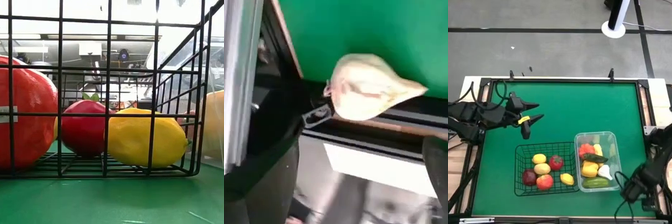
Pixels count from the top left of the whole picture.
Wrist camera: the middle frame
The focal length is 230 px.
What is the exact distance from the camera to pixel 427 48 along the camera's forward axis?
0.478ft

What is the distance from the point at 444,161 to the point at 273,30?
0.508 ft

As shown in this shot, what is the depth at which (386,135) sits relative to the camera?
0.717 ft

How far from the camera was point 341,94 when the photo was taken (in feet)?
0.494

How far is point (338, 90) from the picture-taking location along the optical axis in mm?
150

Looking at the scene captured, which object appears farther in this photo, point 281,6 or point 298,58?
point 298,58

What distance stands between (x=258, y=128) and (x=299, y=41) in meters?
0.074

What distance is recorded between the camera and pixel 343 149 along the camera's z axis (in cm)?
28.4

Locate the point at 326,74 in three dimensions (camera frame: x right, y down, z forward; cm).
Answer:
(-0.8, -3.2, 19.9)

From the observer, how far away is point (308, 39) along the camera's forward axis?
0.177m

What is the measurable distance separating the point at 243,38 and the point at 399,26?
0.326 ft

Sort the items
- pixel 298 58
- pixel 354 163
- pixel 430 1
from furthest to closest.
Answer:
pixel 354 163
pixel 298 58
pixel 430 1

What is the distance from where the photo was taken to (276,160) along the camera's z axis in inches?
3.12

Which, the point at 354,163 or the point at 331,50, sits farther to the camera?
the point at 354,163

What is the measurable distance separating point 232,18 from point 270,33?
0.043m

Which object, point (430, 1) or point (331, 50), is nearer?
point (430, 1)

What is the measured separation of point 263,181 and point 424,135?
157 mm

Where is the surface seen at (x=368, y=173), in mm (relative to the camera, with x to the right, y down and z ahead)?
(43, 81, 311)

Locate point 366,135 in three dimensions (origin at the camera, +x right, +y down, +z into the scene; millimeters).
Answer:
(30, 23, 229)

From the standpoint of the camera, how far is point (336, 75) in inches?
5.81

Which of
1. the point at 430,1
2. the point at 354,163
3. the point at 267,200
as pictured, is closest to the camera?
the point at 267,200

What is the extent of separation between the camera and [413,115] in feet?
0.579

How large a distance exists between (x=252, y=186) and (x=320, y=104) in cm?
14.3
